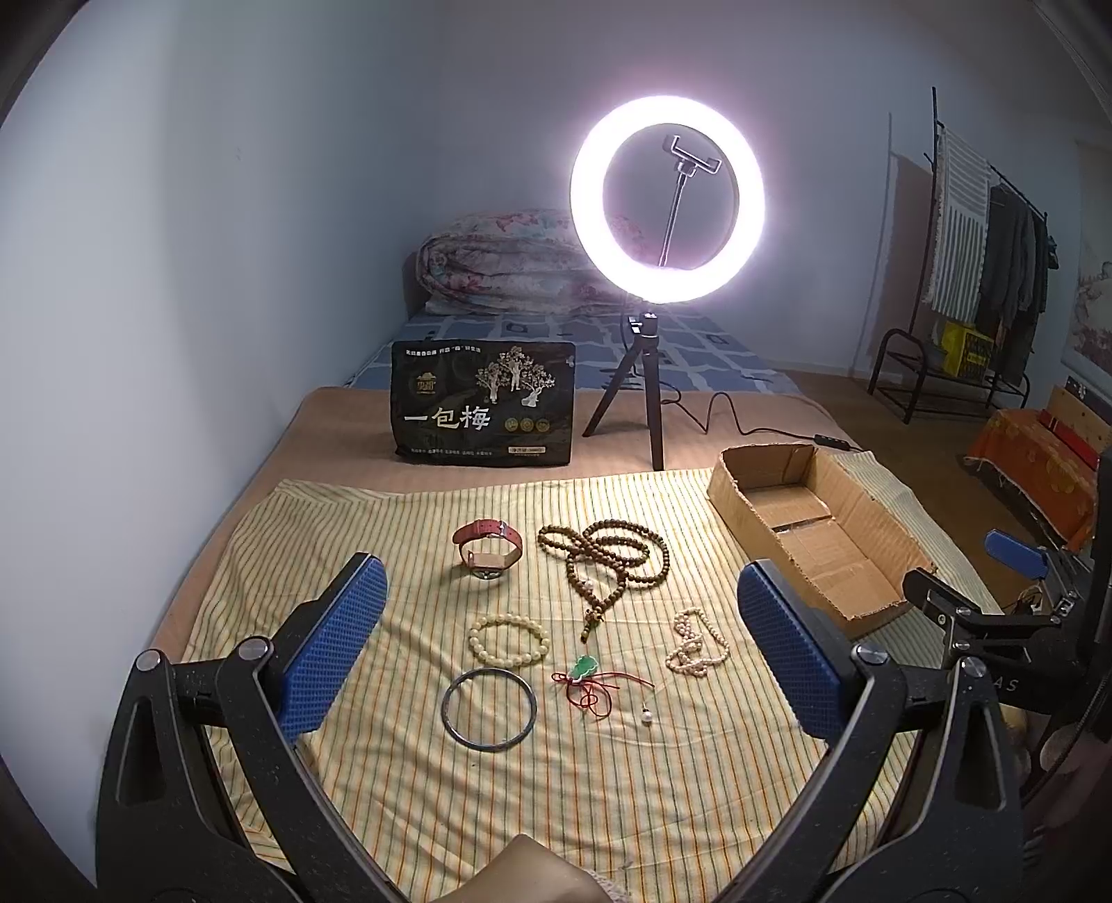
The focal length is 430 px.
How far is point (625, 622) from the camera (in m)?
0.341
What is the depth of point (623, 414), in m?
0.691
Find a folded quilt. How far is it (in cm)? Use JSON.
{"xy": [500, 267], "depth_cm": 118.8}
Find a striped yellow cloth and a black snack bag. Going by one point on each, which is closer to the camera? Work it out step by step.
Striped yellow cloth: at (625, 798), depth ≈ 20.7 cm
Black snack bag: at (483, 402), depth ≈ 53.6 cm
Compare the depths: 20.7 < 53.6
Answer: striped yellow cloth
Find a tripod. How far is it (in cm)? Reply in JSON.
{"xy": [651, 394], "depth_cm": 54.6}
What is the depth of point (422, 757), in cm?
22.4
